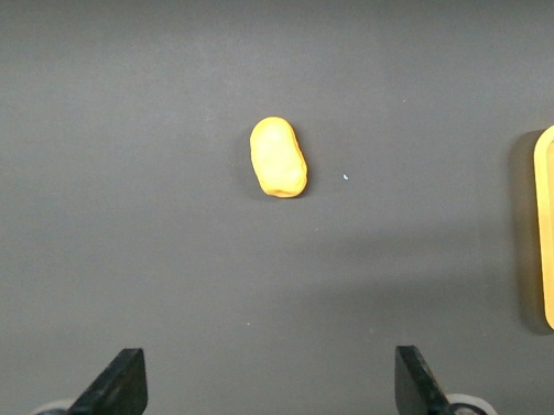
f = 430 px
What's the distance to the surface at (250, 253) from the camera position, in mm? Tell me briefly.
The depth is 537 millimetres.
the depth at the surface at (183, 218), in mm? Tell me briefly.
Depth: 536 millimetres.
Is distance camera to the surface at (541, 26) smaller than 300 millimetres? (yes/no)
no
What's the spatial distance between the surface at (541, 26) and the surface at (490, 67), in mm? Tell me briefly.
Around 73 millimetres.
Find the distance between the surface at (486, 2) and the camera. [mm] Tell me briefly.
483 millimetres, roughly.
